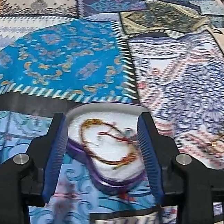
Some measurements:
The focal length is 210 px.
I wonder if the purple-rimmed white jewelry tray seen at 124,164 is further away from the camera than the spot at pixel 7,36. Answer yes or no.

No.

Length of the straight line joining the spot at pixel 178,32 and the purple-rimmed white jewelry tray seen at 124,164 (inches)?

From the spot at pixel 178,32 to the purple-rimmed white jewelry tray seen at 124,164 it is 12.4 in.

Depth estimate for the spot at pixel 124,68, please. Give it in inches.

The spot at pixel 124,68 lies at roughly 12.3 in from the camera.

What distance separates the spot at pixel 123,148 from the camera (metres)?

The spot at pixel 123,148 has a depth from the camera of 0.215 m.

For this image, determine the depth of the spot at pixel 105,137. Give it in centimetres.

The spot at pixel 105,137 appears at a camera distance of 22.3 cm.

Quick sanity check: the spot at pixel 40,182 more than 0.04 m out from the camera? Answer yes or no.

Yes.

